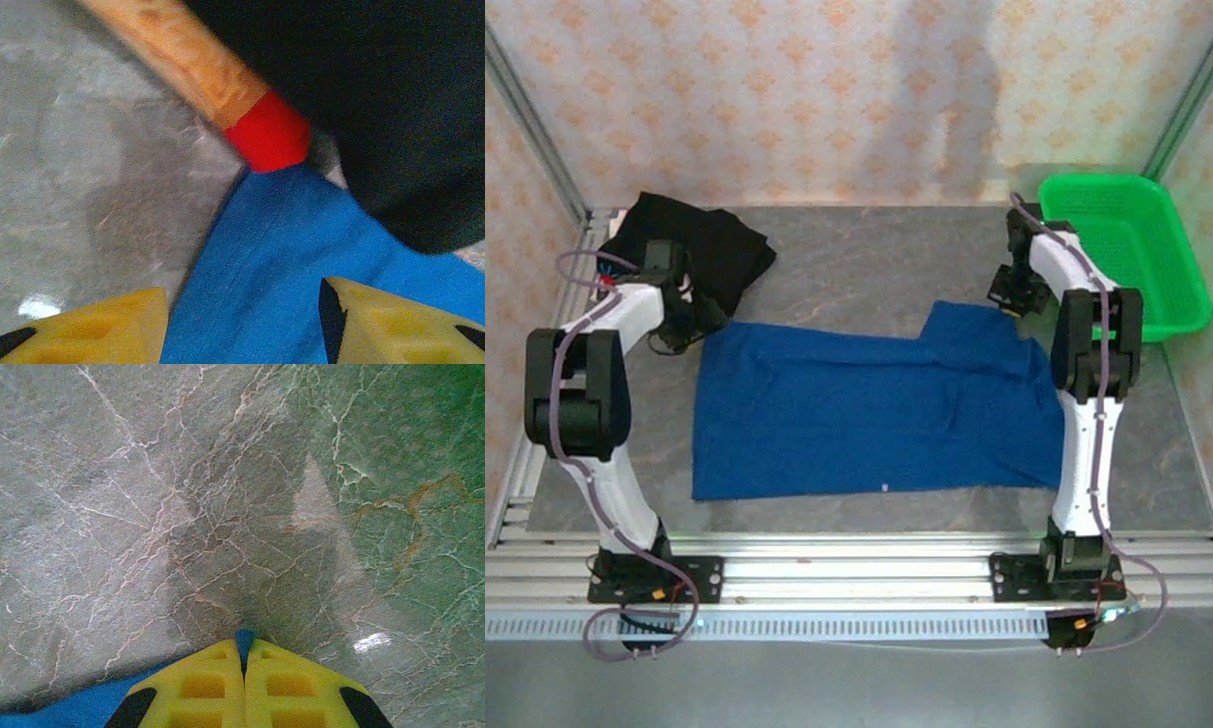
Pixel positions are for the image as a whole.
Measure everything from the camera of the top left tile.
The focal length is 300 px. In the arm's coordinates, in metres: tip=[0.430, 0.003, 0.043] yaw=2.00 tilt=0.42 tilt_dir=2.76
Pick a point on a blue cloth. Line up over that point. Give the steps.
Blue cloth: at (280, 258)
Where the gripper would land: (221, 257)
Error right in the image ≈ 0.026 m
Error up in the image ≈ -0.004 m
Image right, in the arm's axes = (cos(yaw), sin(yaw)) = (cos(2.00), sin(2.00)) = (-0.416, 0.909)
Image up, in the arm's axes = (-sin(yaw), cos(yaw)) = (-0.909, -0.416)
Move = error right × image right + error up × image up = 0.026 × (-0.416, 0.909) + (-0.004) × (-0.909, -0.416) = (-0.007, 0.025) m
New position = tip + move = (0.430, 0.003) + (-0.007, 0.025) = (0.423, 0.028) m
Distance to move = √((-0.007)² + 0.025²) = 0.026 m
Lined up to begin with (within 0.02 m)? 0.026 ≥ 0.02, so no
